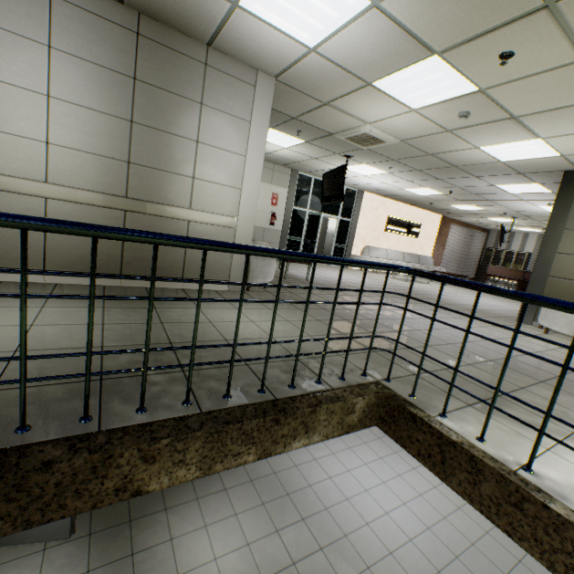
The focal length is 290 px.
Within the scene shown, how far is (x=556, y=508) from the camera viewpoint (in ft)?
4.75

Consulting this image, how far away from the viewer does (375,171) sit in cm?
868

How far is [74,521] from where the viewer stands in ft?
13.2

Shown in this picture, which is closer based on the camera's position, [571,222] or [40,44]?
[40,44]

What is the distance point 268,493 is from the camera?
17.3ft

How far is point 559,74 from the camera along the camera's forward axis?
128 inches

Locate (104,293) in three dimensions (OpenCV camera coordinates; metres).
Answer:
(-2.22, 0.08, 3.54)

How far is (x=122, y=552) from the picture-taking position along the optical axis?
13.0 ft

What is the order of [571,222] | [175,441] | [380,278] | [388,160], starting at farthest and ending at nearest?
[380,278], [388,160], [571,222], [175,441]

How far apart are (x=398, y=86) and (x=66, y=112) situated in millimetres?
4173

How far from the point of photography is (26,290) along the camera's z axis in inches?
48.3

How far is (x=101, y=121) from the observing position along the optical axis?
3468 millimetres

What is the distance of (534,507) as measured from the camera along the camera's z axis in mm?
1505

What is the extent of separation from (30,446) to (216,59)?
182 inches

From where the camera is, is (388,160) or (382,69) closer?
(382,69)

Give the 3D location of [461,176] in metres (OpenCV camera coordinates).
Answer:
(4.62, -2.93, 7.76)

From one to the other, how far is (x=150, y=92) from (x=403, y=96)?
3.48m

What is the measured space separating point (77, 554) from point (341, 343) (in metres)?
4.51

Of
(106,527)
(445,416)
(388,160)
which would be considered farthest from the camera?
(388,160)

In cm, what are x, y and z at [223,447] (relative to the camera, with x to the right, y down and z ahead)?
(-36, 90, 164)

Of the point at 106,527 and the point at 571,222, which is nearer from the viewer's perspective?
the point at 106,527

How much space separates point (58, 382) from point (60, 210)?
2.67m

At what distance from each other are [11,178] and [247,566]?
5.71 meters
